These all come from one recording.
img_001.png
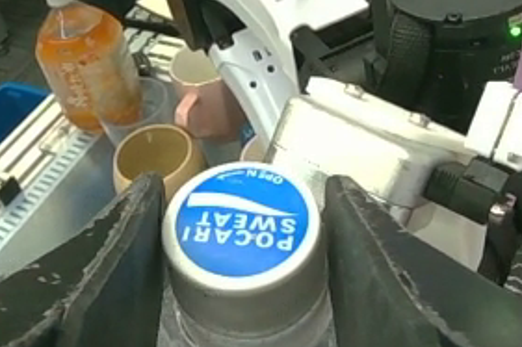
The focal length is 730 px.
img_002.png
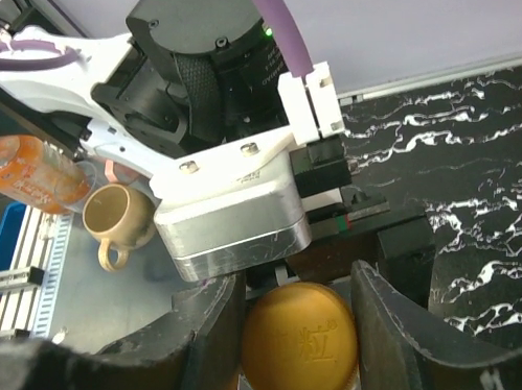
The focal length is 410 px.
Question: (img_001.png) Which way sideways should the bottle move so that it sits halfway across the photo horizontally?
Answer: Right

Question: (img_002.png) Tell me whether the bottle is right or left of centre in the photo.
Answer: Left

